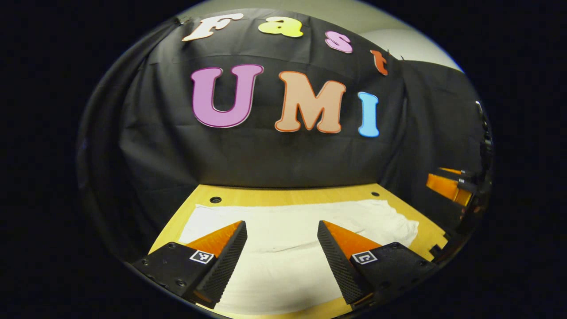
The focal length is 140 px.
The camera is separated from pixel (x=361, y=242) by 8 centimeters.
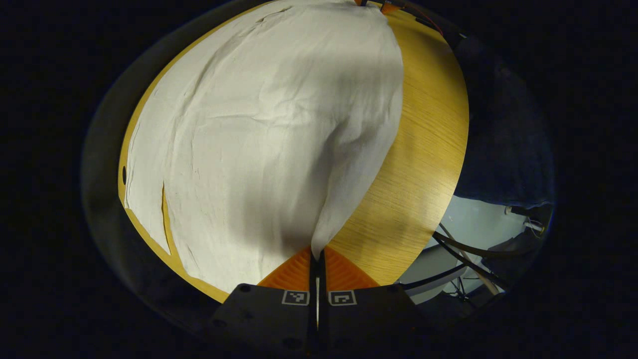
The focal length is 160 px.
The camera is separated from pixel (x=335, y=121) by 12 centimeters.
